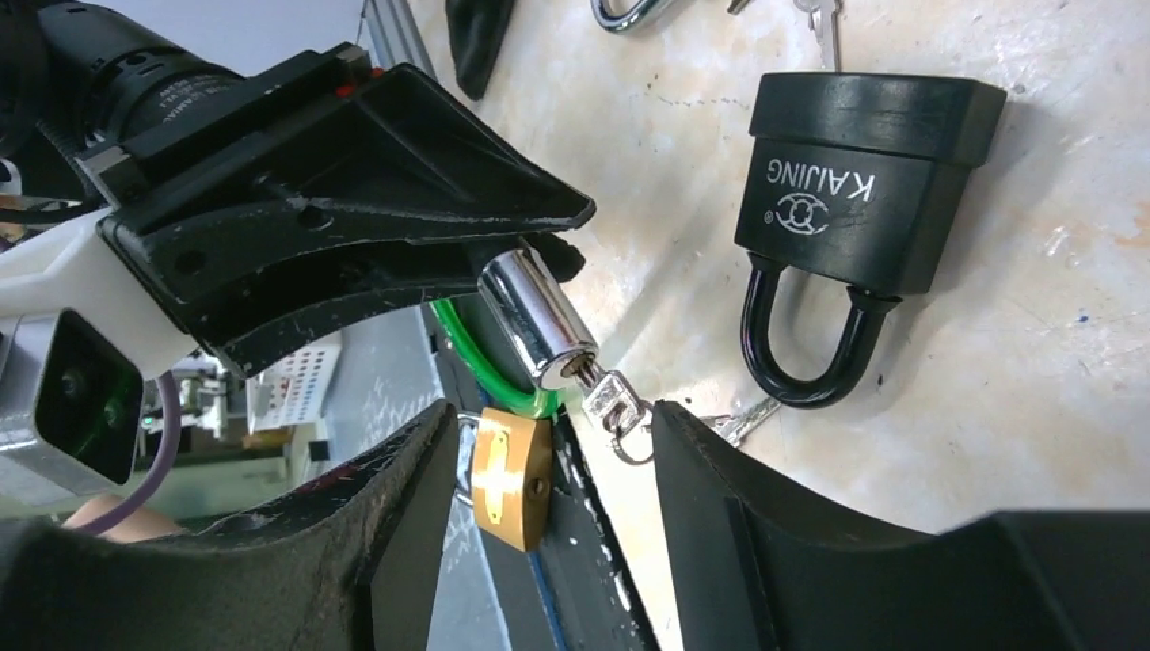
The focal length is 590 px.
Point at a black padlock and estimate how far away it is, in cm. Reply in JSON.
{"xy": [872, 141], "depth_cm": 13.1}
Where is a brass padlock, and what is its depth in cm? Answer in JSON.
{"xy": [513, 437], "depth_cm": 30.0}
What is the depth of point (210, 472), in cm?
362.2
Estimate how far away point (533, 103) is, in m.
0.32
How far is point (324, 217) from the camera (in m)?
0.17
